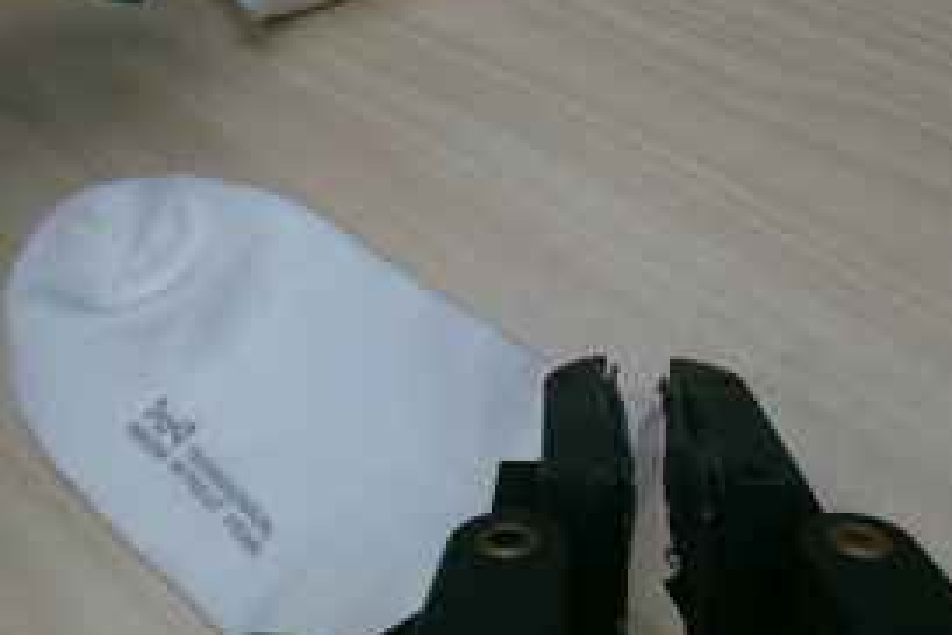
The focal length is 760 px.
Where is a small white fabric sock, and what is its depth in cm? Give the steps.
Location: (280, 413)
Edge pixels: (150, 560), (351, 241)
Size in pixels = √((351 - 150)² + (560 - 241)²) = 377 px
Physical size ≈ 8.2 cm
Depth = focal length · physical size / size in pixels = 760 · 8.2 / 377 = 16.5 cm
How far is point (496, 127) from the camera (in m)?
0.200
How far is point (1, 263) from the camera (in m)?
0.193
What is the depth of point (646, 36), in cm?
21.1
